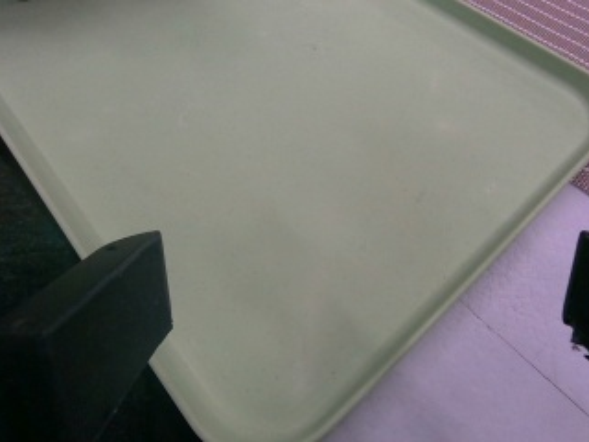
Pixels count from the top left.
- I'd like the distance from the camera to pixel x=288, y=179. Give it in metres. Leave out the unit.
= 0.210
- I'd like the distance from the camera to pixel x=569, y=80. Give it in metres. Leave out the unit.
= 0.218
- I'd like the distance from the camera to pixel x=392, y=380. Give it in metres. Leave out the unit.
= 0.159
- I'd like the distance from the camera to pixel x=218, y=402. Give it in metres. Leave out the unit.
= 0.160
